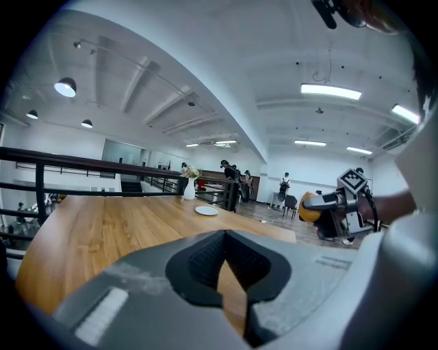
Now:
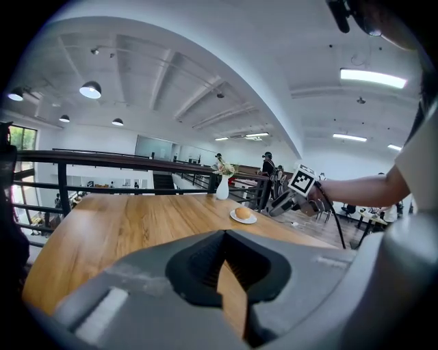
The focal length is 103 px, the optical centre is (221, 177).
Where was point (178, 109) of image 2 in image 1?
[149, 114]
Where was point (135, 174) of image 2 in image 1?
[102, 182]
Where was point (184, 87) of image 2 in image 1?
[157, 92]
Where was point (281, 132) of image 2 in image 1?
[246, 140]
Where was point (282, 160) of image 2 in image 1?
[250, 165]
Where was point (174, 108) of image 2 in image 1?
[146, 112]
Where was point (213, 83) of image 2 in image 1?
[185, 91]
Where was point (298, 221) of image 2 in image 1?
[266, 219]
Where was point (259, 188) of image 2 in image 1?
[226, 191]
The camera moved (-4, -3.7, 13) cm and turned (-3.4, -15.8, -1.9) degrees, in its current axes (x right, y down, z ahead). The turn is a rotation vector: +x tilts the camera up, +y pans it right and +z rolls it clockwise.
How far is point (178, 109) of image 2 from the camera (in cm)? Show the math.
In image 1: (149, 114)
Lens distortion: too large to triangulate
Depth ≈ 431.8 cm
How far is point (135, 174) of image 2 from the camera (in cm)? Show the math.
In image 1: (102, 182)
Lens distortion: too large to triangulate
Depth ≈ 419.3 cm
